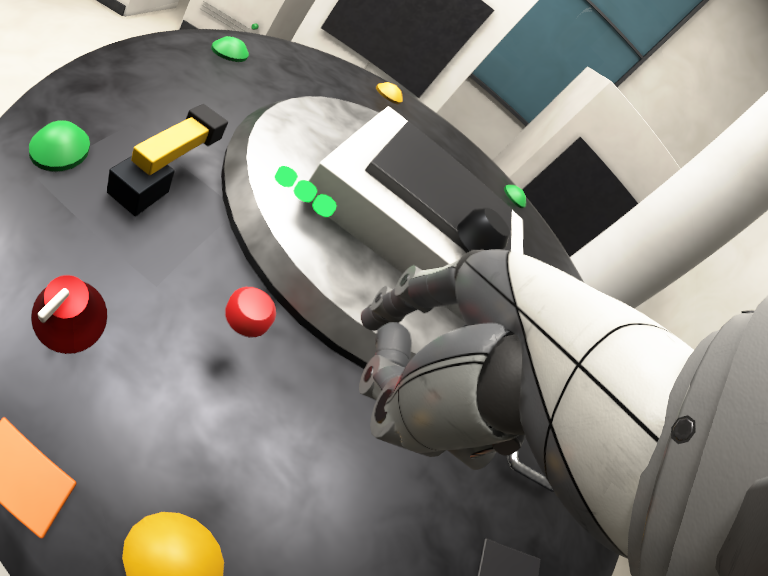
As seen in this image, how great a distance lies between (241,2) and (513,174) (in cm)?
200.4

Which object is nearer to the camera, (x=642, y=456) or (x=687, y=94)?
(x=642, y=456)

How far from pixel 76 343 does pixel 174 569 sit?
0.172 meters

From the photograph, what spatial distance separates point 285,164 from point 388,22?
160.2cm

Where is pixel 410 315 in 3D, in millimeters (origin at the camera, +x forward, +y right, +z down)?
(415, 28, 29)

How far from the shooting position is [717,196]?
767mm

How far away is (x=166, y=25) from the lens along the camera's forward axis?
208.2cm

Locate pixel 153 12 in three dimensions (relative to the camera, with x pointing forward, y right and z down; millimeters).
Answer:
(2087, -1706, -2039)

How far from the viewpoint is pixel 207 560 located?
0.192 meters

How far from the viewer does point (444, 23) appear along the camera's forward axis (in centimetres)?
152.2

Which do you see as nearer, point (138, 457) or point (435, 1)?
point (138, 457)

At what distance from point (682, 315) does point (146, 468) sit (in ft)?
9.299

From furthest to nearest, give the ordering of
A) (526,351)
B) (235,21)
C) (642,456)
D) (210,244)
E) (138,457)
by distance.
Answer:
1. (235,21)
2. (210,244)
3. (138,457)
4. (526,351)
5. (642,456)

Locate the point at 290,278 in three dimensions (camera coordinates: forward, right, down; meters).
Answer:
(0.361, -0.087, -0.009)

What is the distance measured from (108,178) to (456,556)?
48.2cm

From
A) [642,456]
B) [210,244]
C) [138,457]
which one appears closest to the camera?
[642,456]

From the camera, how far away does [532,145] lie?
1.749 m

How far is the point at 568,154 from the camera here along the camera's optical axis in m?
1.586

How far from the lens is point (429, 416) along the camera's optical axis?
9.6 cm

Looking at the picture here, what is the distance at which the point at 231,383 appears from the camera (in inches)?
11.66

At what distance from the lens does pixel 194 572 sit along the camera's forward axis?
0.181m

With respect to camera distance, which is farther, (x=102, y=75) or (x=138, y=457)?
(x=102, y=75)

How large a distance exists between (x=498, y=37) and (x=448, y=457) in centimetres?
179.4
